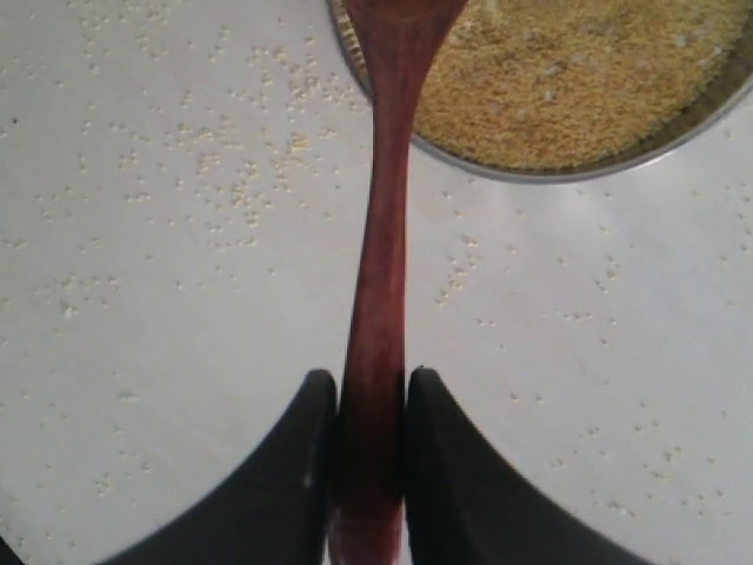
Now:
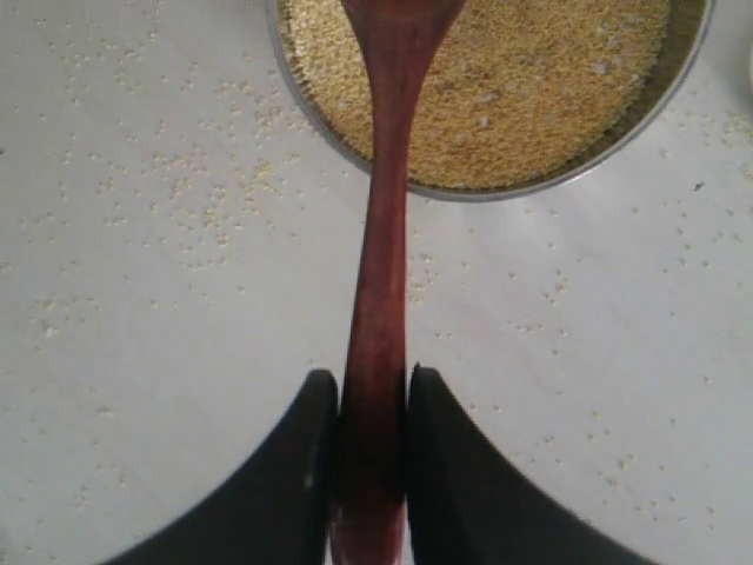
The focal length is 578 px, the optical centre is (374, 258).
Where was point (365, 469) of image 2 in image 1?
moved
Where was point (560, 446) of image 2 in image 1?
[606, 439]
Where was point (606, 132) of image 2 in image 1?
[684, 110]
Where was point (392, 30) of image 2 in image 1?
moved
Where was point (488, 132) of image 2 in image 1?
[553, 107]
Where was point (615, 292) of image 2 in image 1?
[670, 280]
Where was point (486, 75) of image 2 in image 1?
[551, 46]
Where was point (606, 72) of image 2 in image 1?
[686, 44]
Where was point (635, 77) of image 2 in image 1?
[718, 50]
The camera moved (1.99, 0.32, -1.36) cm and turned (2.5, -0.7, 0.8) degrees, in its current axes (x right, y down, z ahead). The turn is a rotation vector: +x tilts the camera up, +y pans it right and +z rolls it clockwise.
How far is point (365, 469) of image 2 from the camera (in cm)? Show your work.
Match in image 1: it moved, so can't triangulate
Estimated depth ≈ 9.9 cm
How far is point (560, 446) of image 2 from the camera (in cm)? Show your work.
Match in image 1: (606, 439)
Lens distortion: small
Corrected for the turn = (606, 439) rotated by (-2.5, 0.7, -0.8) degrees = (620, 465)
Parallax in x = 620 − 560 = 60 px
Pixels from centre = 620 − 374 = 246 px
Depth = (focal length × move right − pixels from centre × move ahead) / parallax = (578 × 1.99 − 246 × (-1.36)) / 60 = (1150.22 − (-334.56)) / 60 = 1484.78 / 60 = 24.7 cm
